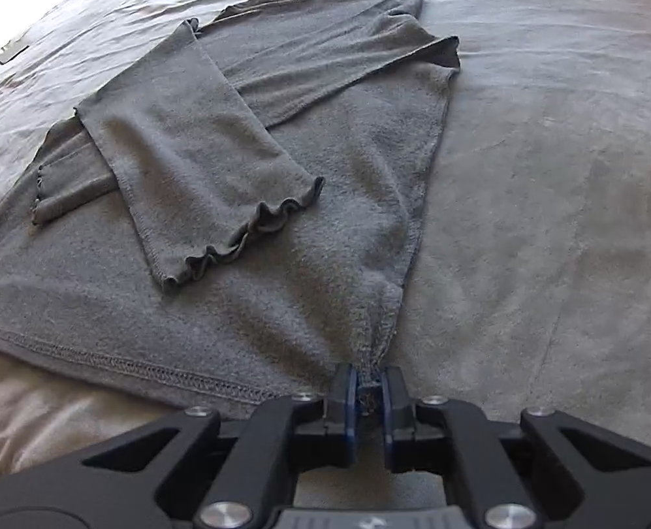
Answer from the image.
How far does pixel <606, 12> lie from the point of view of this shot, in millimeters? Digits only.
327
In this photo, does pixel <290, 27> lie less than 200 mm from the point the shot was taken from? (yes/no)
no
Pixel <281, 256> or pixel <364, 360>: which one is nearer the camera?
pixel <364, 360>
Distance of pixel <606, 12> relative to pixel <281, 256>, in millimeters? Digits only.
353
